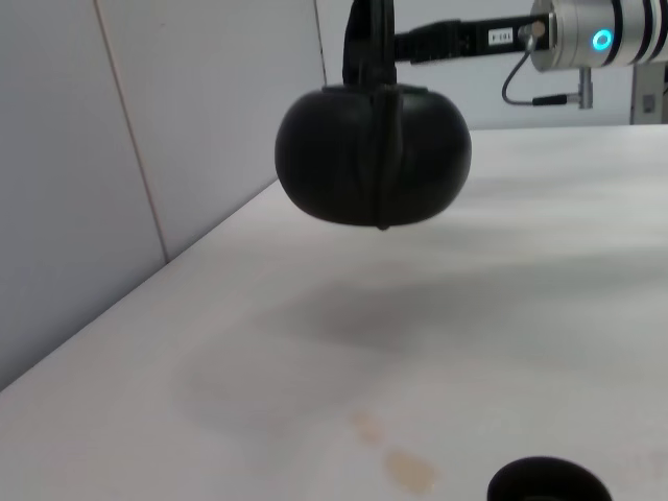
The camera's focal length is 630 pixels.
Of pixel (483, 50) and pixel (625, 116), the camera is farther from pixel (625, 116).
Pixel (499, 32) and pixel (613, 84) are forty-four centimetres apart.
The range offset of pixel (491, 119) beyond pixel (499, 32) is forty-four centimetres.
